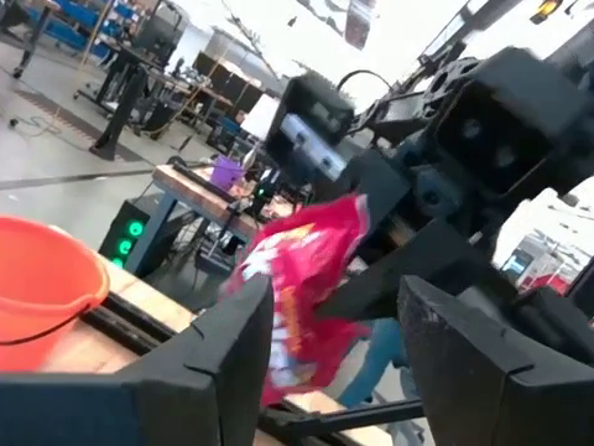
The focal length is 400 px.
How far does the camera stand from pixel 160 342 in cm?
63.2

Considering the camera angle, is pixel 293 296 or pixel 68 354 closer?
pixel 293 296

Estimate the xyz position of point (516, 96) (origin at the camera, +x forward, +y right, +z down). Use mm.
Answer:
(151, 84, -48)

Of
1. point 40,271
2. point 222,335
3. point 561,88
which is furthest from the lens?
point 40,271

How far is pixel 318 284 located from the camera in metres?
0.14

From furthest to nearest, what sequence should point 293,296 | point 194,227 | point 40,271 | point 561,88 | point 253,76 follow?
point 253,76
point 194,227
point 40,271
point 561,88
point 293,296

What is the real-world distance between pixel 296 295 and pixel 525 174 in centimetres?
10.8

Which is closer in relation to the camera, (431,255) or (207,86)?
(431,255)

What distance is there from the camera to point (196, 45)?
5197 millimetres

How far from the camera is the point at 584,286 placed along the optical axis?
0.51m

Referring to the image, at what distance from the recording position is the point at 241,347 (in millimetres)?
70

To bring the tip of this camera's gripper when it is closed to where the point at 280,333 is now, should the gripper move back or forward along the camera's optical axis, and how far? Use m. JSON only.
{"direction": "forward", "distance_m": 0.024}

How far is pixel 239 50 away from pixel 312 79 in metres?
5.50

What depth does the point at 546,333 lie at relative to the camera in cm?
16.4

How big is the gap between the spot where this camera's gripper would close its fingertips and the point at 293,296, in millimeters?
28

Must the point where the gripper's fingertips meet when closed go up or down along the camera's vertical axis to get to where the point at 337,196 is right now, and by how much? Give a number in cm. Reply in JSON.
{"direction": "up", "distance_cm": 3.3}

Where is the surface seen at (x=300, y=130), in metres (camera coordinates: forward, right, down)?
(0.211, 0.002, -0.048)

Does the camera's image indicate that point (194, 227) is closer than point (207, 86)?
Yes

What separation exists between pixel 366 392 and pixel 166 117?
462.6 centimetres

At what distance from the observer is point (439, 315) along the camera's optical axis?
79mm

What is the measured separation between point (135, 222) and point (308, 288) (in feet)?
6.95

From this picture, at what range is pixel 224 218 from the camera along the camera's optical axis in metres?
1.63

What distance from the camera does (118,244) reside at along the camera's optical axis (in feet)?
6.92

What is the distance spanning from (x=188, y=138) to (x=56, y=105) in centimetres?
160.1

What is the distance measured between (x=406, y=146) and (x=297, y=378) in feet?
0.39

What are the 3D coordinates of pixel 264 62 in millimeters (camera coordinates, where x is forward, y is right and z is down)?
(5216, -425, -2079)

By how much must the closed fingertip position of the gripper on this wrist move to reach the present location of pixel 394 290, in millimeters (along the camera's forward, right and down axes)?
(47, 26, 6)
